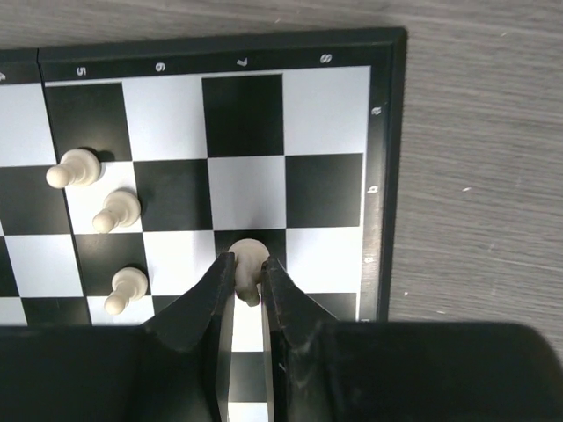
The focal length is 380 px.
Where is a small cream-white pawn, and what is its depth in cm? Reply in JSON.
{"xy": [130, 279], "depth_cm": 16.8}
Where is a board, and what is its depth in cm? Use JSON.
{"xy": [241, 127], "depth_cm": 15.2}
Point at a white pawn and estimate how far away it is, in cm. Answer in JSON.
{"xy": [76, 171], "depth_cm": 14.7}
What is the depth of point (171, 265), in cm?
17.2
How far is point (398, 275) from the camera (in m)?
0.187
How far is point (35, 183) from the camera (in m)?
0.163
